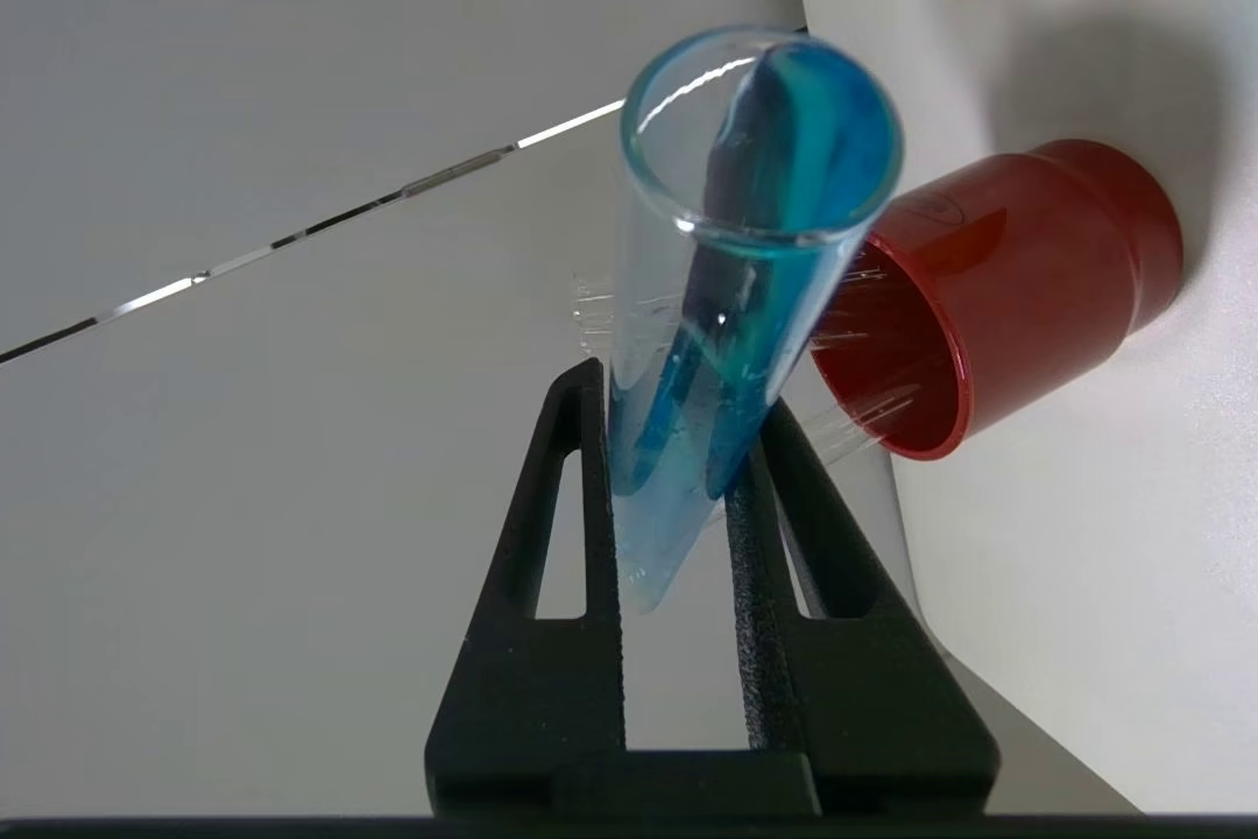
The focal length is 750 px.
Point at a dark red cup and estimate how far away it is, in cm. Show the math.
Location: (1009, 293)
Endpoints: (932, 183), (1055, 388)
Apparent size = sqrt((1055 - 932)**2 + (388 - 183)**2) = 239 px
Actual size ~ 7.3 cm
Depth = focal length * actual size / apparent size = 750 * 7.3 / 239 = 22.9 cm
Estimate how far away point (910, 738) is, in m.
0.067
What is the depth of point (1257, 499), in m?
0.246
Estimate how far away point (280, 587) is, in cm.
36.1
